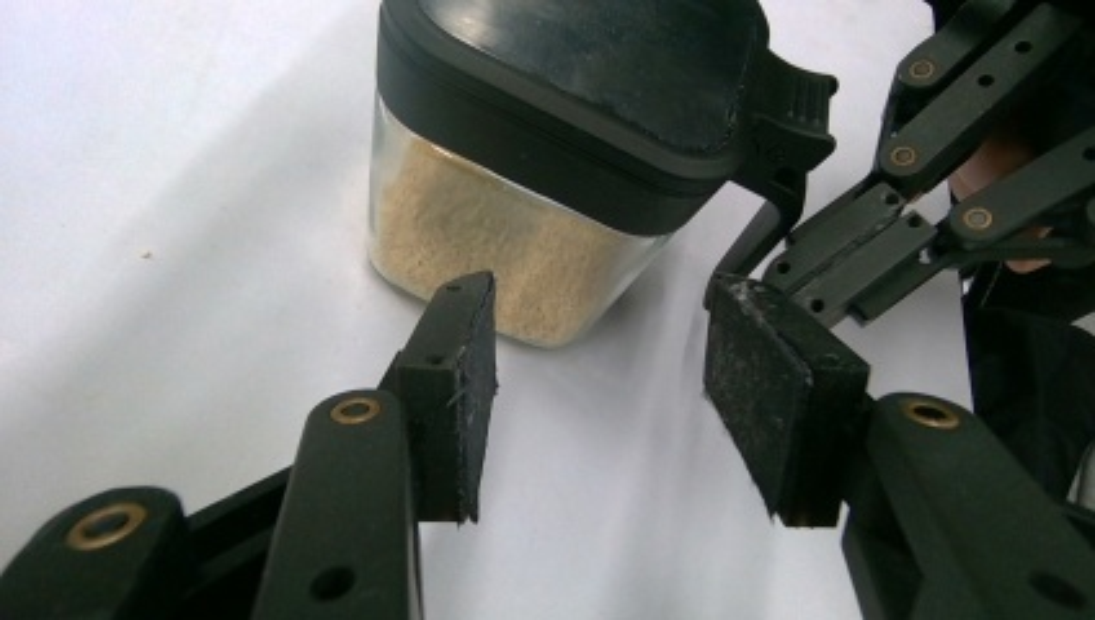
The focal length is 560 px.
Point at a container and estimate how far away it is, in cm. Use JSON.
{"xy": [577, 114], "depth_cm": 9.7}
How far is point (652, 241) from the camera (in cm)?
12.0
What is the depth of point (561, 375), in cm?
17.3
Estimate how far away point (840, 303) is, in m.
0.125
